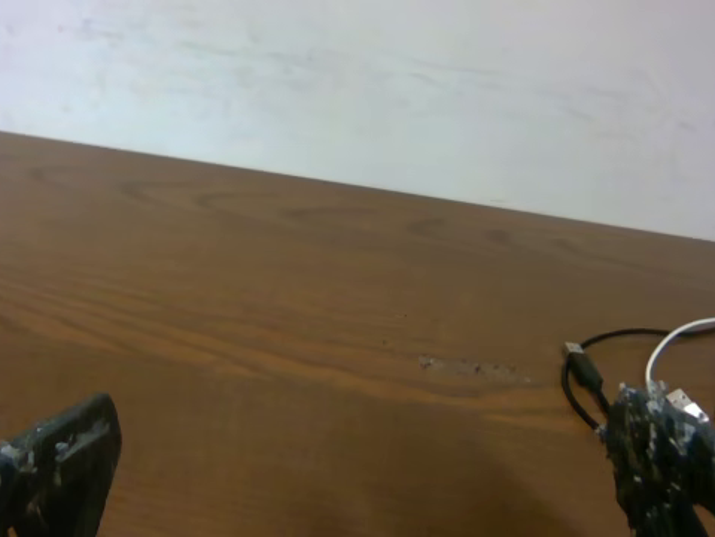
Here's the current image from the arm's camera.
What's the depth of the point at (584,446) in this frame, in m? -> Around 0.307 metres.
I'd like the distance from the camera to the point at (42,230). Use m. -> Around 0.449 metres.
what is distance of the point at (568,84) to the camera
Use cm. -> I'd say 52.7 centimetres.
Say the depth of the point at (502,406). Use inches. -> Somewhere near 12.9 inches.
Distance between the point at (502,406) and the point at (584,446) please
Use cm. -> Approximately 5.4 centimetres.
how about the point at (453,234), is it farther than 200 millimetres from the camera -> Yes
